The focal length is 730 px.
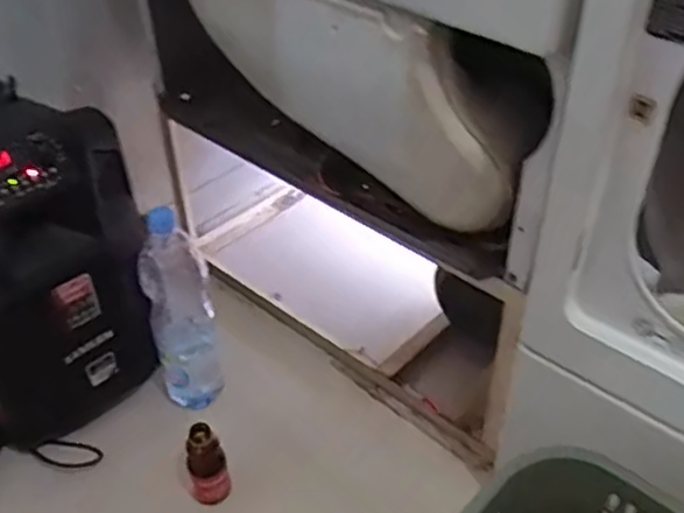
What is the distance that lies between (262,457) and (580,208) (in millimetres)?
728

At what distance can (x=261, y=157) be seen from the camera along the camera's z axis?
1.418 m

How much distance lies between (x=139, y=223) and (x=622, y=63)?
0.770 m

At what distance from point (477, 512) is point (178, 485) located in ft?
2.059

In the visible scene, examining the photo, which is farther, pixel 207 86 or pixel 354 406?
pixel 207 86

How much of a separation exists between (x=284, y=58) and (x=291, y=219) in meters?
0.693

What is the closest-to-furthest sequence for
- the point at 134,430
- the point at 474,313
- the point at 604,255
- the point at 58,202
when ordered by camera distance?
the point at 604,255, the point at 58,202, the point at 134,430, the point at 474,313

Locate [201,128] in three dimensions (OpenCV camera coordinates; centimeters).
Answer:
(-28.3, -25.7, 149.7)

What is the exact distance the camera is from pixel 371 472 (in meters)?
1.193

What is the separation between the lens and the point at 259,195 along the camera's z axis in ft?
6.339

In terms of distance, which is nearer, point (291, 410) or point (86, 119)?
point (86, 119)

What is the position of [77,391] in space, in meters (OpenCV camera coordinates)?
(-0.410, 0.209, 1.169)

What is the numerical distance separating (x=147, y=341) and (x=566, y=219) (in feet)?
2.455

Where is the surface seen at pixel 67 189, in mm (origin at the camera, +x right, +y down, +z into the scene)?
(-382, -93, 1046)

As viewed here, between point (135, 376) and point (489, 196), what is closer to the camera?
point (489, 196)

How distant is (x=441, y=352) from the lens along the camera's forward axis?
1331 millimetres

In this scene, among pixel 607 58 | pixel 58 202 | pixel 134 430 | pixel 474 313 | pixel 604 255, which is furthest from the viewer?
pixel 474 313

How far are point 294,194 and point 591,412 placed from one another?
1159 mm

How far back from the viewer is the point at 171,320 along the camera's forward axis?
4.060ft

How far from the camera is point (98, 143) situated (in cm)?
108.9

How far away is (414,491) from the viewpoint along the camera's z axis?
1155mm

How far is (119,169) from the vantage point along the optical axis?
3.652ft

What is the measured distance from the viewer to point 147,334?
1201 mm
